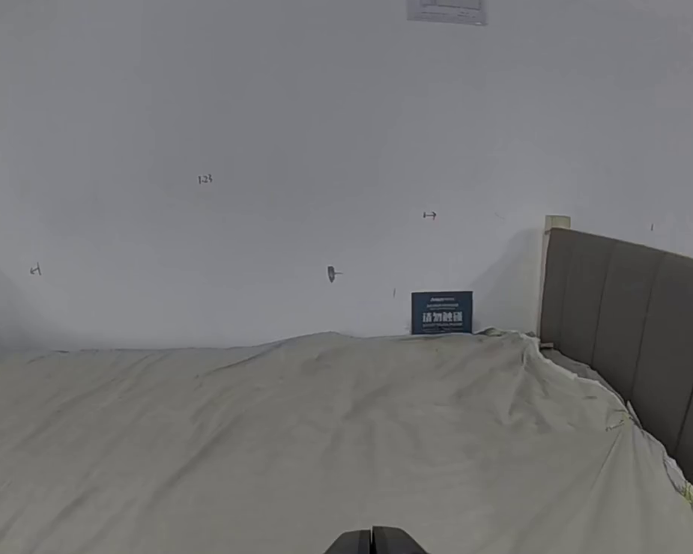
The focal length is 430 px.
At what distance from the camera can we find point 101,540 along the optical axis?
41.1 centimetres

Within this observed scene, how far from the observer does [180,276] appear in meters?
1.181

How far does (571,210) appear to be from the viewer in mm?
1136

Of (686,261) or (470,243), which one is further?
(470,243)

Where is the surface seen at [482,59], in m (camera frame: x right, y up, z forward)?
(0.360, 0.620, 1.065)

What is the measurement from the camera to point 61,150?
3.654ft

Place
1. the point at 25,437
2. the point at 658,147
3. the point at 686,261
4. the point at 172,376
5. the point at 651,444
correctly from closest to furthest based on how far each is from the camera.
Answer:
the point at 651,444
the point at 686,261
the point at 25,437
the point at 172,376
the point at 658,147

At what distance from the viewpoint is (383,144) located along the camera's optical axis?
1117 millimetres

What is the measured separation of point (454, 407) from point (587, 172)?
0.863 m

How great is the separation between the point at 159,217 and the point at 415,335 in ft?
2.658

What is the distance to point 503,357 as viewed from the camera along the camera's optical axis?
2.959 feet

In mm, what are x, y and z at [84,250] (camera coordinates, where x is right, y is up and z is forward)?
(-806, 109, 1168)

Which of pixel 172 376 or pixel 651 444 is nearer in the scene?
pixel 651 444

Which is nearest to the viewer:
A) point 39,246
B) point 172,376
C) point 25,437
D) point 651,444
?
point 651,444

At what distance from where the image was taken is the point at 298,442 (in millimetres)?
633

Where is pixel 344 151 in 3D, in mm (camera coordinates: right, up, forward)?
(-9, 338, 1122)

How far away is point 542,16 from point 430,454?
1220 millimetres

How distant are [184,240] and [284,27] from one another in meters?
0.654

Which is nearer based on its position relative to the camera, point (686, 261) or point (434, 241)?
point (686, 261)

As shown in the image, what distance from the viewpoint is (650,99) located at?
1059 mm

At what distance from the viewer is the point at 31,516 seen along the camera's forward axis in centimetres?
43.2

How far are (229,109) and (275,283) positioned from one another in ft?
1.646

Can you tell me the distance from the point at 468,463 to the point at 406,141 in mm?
851
